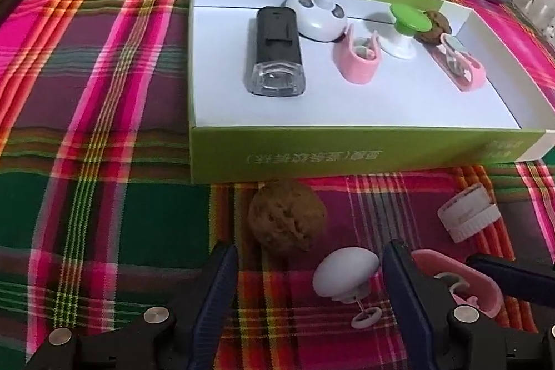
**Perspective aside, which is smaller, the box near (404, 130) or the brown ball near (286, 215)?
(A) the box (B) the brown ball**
B

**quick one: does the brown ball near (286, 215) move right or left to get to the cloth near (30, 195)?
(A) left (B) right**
A

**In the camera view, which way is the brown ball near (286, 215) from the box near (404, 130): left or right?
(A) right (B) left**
B

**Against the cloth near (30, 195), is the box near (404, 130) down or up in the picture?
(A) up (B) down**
A

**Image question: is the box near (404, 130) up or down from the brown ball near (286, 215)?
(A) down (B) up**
B

